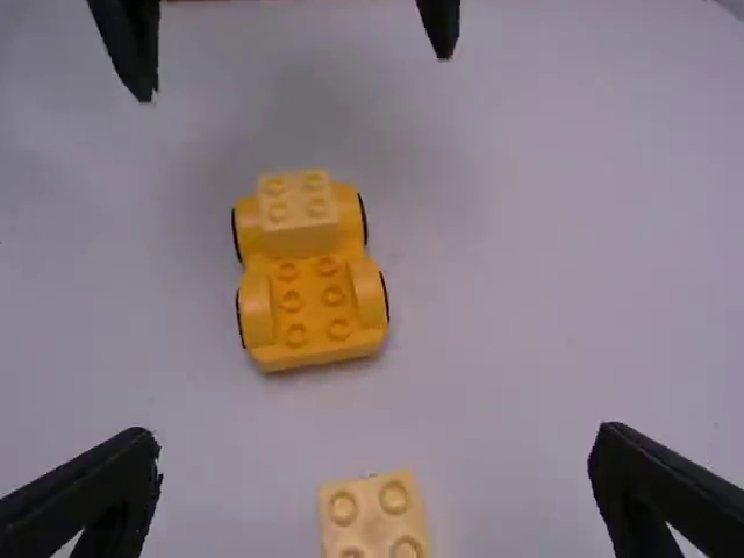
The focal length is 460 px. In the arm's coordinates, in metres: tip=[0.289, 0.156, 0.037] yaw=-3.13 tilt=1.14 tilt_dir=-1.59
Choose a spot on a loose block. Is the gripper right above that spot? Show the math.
Loose block: at (374, 516)
Where the gripper would land: (368, 514)
Gap right in the image: about 0.002 m
Gap up in the image: about 0.000 m
Image right, in the arm's axes = (cos(yaw), sin(yaw)) = (cos(-3.13), sin(-3.13)) = (-1.000, -0.012)
Image up, in the arm's axes = (-sin(yaw), cos(yaw)) = (0.012, -1.000)
Move = gap right * image right + gap up * image up = 0.002 * (-1.000, -0.012) + 0.000 * (0.012, -1.000) = (-0.002, 0.000) m
New position = tip + move = (0.289, 0.156) + (-0.002, 0.000) = (0.287, 0.156) m
Distance to move = sqrt((-0.002)^2 + 0.000^2) = 0.002 m
Lined up (within 0.02 m)? 0.002 < 0.02, so yes
